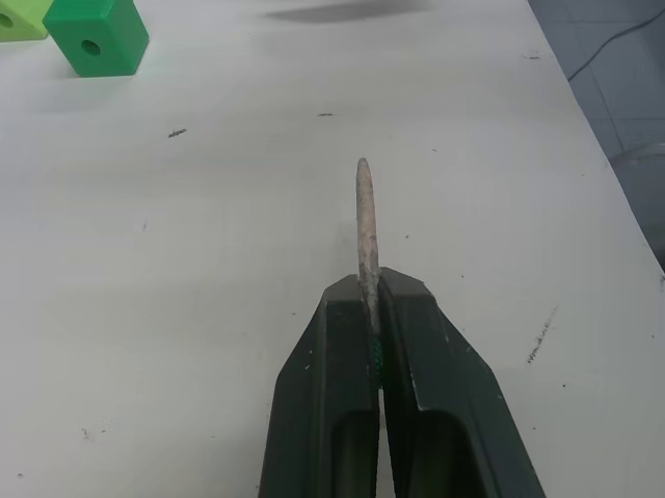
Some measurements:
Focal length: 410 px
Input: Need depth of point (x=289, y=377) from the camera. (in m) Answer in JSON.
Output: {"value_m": 0.07}
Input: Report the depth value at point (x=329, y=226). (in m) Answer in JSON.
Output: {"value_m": 0.14}
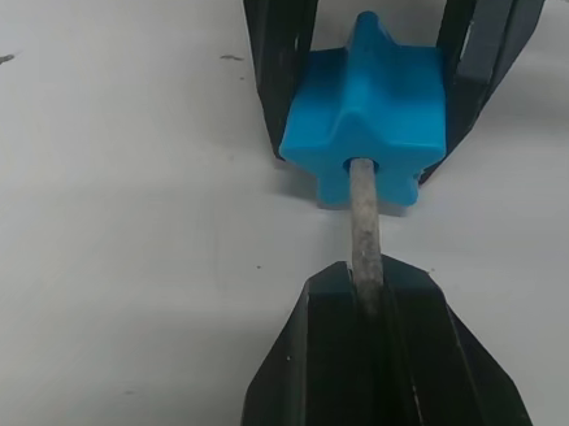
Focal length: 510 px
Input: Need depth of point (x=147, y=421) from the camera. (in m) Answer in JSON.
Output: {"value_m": 0.11}
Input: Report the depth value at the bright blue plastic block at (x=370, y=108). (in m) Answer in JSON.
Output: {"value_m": 0.10}
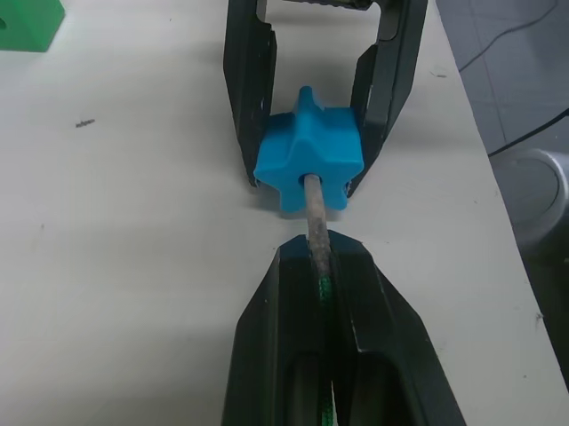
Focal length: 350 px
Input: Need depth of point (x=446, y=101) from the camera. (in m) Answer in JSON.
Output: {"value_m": 0.16}
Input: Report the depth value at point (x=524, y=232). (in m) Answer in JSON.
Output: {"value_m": 0.27}
